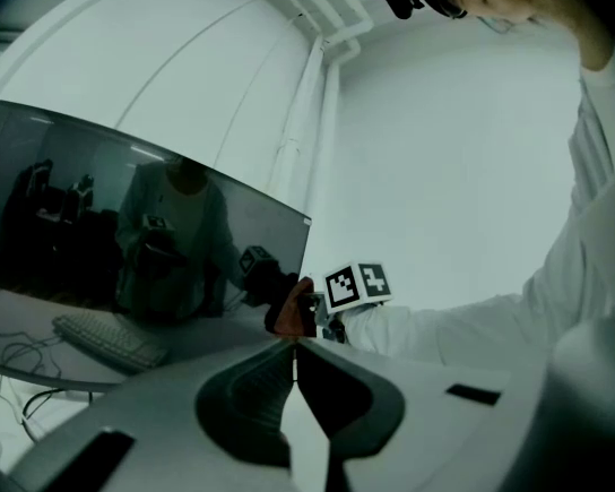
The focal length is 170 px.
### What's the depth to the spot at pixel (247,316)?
About 28.2 centimeters

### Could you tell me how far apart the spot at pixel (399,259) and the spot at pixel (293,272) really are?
About 45.2 centimeters

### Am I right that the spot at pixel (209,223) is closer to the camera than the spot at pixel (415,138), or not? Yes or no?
Yes

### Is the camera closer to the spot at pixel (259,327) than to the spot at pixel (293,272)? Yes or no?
Yes

